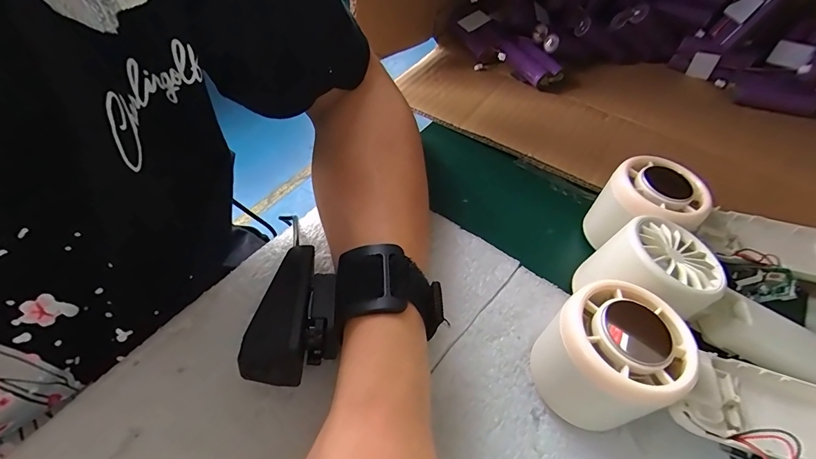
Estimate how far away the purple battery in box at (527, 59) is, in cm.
38.8
